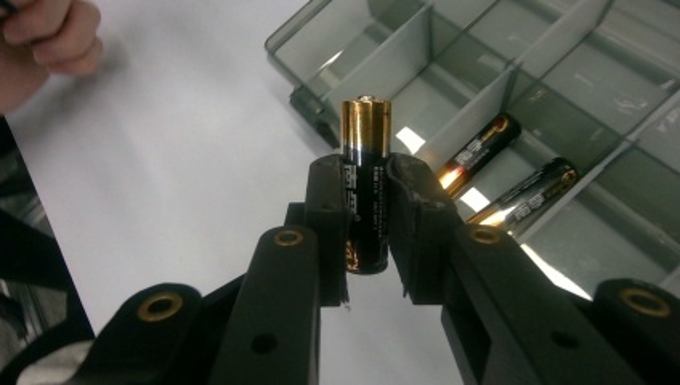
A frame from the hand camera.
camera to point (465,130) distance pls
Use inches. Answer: 6.0
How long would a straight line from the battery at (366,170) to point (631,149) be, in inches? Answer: 3.9
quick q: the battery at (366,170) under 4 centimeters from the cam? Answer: no
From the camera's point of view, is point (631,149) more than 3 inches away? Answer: yes
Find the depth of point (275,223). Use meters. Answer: 0.191
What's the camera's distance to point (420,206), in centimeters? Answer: 7.3
